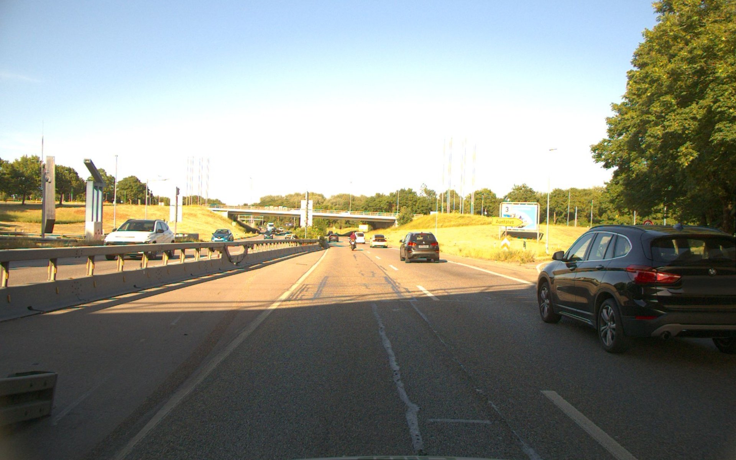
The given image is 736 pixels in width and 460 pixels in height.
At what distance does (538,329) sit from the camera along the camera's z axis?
9916mm

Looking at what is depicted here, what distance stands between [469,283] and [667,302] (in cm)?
1275

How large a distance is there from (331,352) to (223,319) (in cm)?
331

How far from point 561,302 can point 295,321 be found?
4.45 metres

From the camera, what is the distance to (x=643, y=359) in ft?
23.4

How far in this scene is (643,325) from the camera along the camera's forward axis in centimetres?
722

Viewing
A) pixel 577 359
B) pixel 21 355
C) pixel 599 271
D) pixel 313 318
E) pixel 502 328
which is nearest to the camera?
pixel 21 355

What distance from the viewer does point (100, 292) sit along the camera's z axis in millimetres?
11756

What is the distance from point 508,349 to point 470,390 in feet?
7.49

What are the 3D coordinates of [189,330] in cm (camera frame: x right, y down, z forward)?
(-275, 147, 920)

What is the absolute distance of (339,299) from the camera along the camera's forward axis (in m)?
14.1

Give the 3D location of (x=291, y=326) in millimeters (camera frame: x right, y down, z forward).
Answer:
(-1336, 1543, 10002)

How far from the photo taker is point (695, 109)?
21949mm

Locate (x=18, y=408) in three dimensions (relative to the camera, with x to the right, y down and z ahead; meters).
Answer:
(-2.49, 1.22, 4.35)

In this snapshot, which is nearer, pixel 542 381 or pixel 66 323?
pixel 542 381

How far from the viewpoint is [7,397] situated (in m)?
4.21

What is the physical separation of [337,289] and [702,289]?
11.0 meters

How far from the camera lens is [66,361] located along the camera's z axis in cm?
665

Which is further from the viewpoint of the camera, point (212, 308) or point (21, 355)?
point (212, 308)

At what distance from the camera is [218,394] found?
19.0 feet

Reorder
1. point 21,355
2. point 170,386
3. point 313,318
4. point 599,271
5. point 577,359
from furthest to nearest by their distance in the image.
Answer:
point 313,318 > point 599,271 > point 577,359 > point 21,355 > point 170,386

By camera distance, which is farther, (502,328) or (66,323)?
(502,328)

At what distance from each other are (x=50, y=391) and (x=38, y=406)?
0.20 meters
